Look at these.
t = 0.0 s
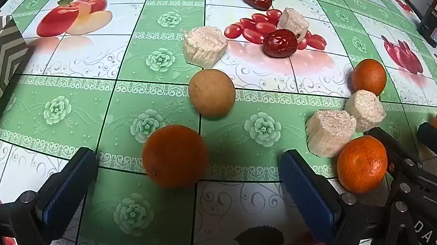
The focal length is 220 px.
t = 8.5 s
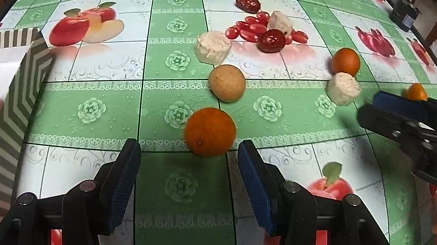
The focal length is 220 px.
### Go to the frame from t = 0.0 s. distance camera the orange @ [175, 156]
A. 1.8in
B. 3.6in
B

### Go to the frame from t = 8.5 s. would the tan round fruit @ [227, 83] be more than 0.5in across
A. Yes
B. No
A

